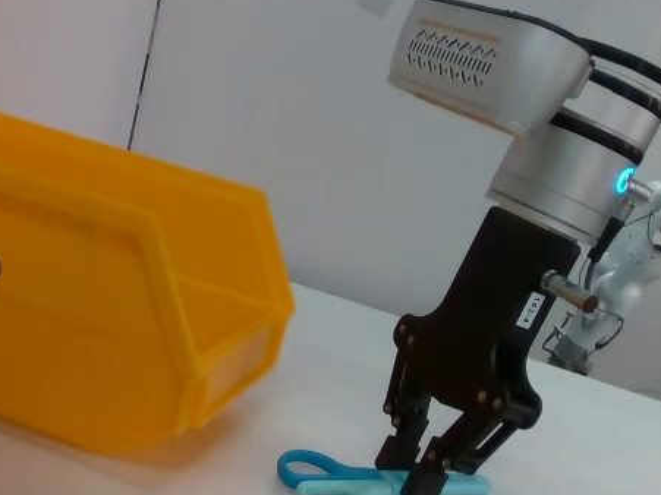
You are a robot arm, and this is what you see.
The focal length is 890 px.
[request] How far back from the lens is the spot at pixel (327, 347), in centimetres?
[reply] 64.3 centimetres
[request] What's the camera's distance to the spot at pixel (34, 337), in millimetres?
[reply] 398 millimetres
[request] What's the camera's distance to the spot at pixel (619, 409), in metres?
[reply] 0.673 metres
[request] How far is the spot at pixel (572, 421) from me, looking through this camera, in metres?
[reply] 0.620 metres
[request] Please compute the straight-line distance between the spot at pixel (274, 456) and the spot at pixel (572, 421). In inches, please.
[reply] 10.1 inches
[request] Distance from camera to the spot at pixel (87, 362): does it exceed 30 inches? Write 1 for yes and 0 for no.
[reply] 0
